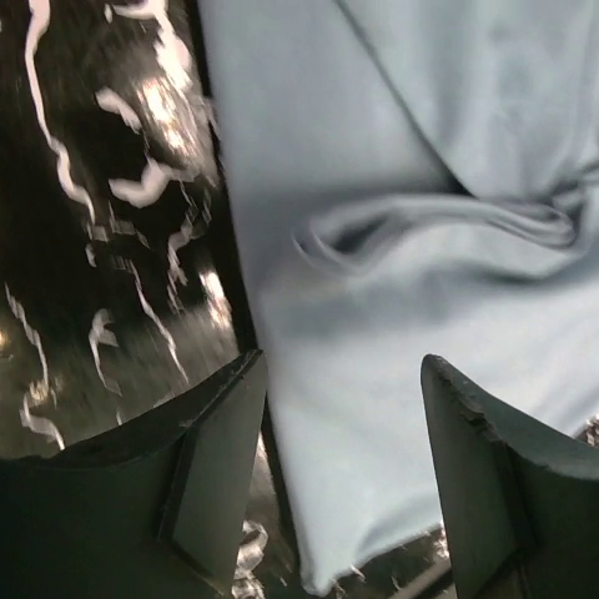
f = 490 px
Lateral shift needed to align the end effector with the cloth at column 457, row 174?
The lateral move that lines the hand up with the cloth at column 457, row 174 is 1.6 inches right.

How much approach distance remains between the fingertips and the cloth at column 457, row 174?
In the pointing direction, the distance still to close between the jaws and the cloth at column 457, row 174 is 2.8 inches.

